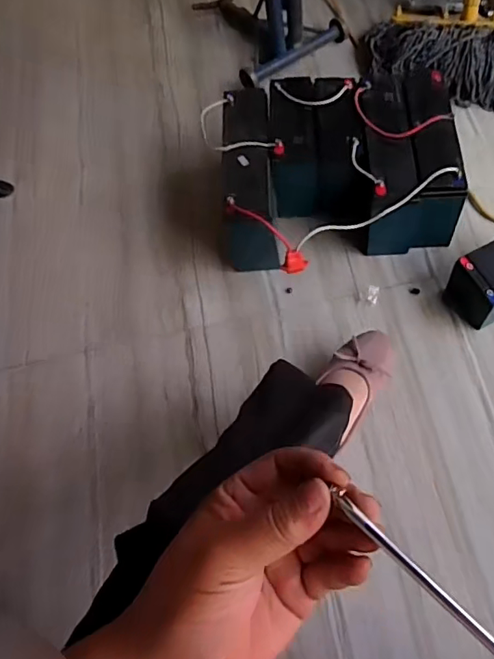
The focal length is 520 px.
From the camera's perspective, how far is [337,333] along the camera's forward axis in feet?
2.79

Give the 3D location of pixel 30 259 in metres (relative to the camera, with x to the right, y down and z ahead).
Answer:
(-0.363, -0.127, 0.990)

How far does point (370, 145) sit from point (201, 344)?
0.42 m

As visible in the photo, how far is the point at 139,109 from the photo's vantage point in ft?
3.67

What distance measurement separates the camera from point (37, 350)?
36.66 inches

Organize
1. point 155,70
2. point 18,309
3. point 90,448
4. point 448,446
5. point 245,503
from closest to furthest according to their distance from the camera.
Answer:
point 245,503 → point 448,446 → point 90,448 → point 18,309 → point 155,70

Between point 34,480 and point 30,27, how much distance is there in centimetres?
100.3

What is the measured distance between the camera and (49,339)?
0.94 metres

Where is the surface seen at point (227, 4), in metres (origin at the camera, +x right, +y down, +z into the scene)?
(-0.035, -0.747, 1.186)

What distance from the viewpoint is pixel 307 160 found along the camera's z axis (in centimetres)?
84.4

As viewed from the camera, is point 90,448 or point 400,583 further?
point 90,448

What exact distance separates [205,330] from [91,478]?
0.907ft

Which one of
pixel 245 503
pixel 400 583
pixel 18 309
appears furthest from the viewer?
pixel 18 309

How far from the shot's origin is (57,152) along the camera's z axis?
1094mm

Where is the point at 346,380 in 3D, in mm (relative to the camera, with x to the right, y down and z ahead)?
(149, 72, 744)

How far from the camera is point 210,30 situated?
117.8 centimetres

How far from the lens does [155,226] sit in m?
0.98

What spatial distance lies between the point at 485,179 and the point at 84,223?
0.76 meters

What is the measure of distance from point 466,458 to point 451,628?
222 millimetres

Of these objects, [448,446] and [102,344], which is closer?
[448,446]

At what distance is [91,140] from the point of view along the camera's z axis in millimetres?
1096

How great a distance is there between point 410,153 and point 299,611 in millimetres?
695

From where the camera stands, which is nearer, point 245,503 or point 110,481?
point 245,503
